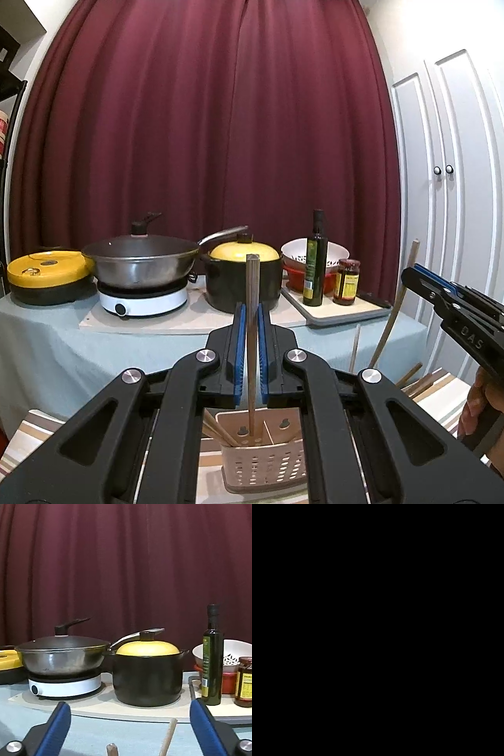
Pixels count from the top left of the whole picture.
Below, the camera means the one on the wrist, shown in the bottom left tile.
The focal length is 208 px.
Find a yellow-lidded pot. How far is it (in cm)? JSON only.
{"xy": [148, 674], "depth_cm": 55.1}
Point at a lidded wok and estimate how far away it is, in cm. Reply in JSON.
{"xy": [63, 657], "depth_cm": 56.2}
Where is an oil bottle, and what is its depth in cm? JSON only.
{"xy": [213, 657], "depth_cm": 50.5}
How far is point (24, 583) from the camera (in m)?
1.024
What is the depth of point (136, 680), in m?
0.563
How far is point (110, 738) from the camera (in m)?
0.460
